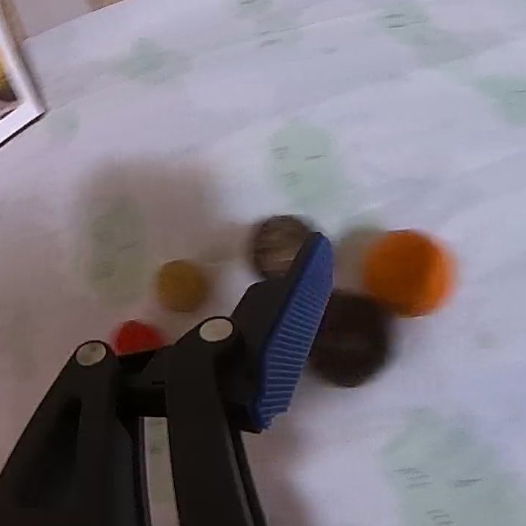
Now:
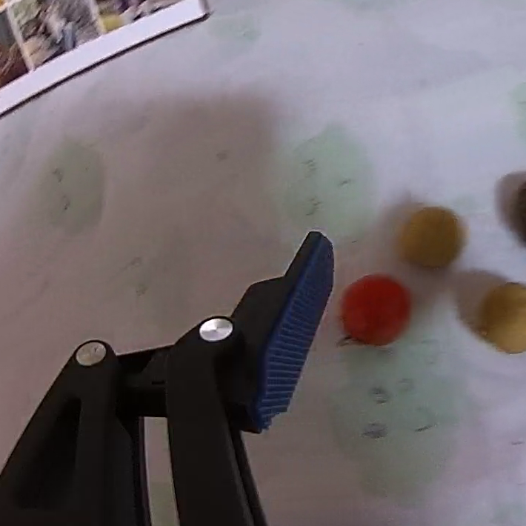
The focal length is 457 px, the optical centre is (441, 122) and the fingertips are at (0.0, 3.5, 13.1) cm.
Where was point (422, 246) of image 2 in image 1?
[175, 294]
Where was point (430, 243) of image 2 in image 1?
[180, 291]
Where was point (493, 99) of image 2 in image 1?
[252, 151]
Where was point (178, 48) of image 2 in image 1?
[22, 147]
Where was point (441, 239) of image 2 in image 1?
[188, 287]
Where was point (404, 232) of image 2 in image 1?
[161, 284]
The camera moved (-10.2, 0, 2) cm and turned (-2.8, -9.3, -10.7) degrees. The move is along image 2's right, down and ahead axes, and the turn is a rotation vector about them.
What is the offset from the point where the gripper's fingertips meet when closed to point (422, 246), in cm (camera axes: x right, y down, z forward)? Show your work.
Match in image 1: (175, 294)
Lens distortion: too large to triangulate
Depth: about 17.4 cm
Right of the camera = (x - centre x) * depth / focal length = (422 - 441) * 17.4 / 457 = -0.7 cm
Down from the camera = (y - centre y) * depth / focal length = (246 - 122) * 17.4 / 457 = 4.7 cm
From the fingertips = (right, down, depth) - fingertips = (-0.7, 4.7, 17.4) - (0.0, 3.5, 13.1) = (-0.7, 1.2, 4.3) cm
Would the fingertips close on that exact spot? no
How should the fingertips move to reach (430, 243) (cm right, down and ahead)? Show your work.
Match in image 1: (180, 291)
Lens distortion: too large to triangulate
Depth: about 17.4 cm
Right of the camera = (x - centre x) * depth / focal length = (430 - 441) * 17.4 / 457 = -0.4 cm
Down from the camera = (y - centre y) * depth / focal length = (243 - 122) * 17.4 / 457 = 4.6 cm
From the fingertips = (right, down, depth) - fingertips = (-0.4, 4.6, 17.4) - (0.0, 3.5, 13.1) = (-0.4, 1.1, 4.3) cm
Would the fingertips close on that exact spot? no
